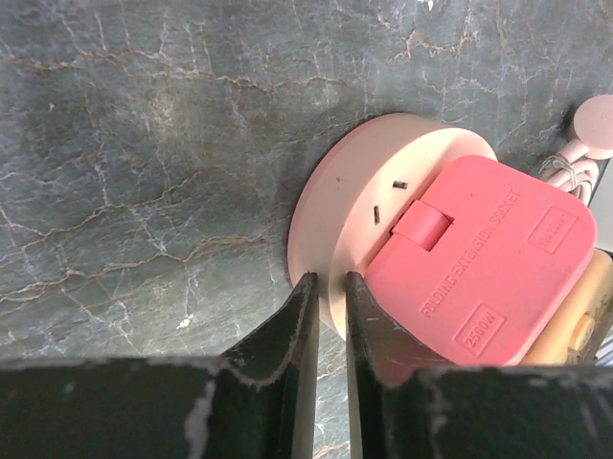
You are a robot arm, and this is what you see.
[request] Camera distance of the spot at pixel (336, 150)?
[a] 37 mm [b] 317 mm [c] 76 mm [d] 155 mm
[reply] [d]
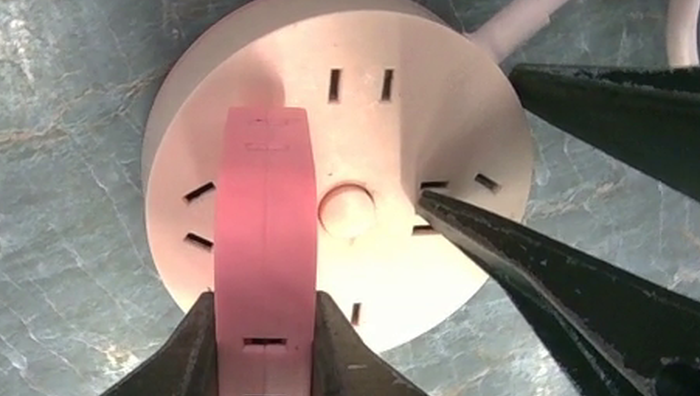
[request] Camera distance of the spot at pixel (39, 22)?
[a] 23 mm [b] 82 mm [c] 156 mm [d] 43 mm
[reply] [c]
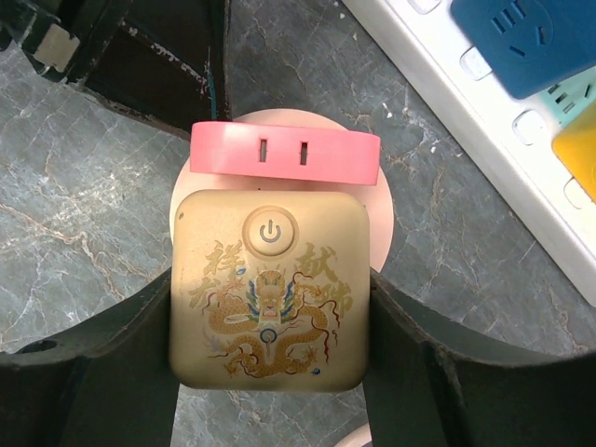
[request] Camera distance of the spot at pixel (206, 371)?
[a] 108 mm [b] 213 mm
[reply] [a]
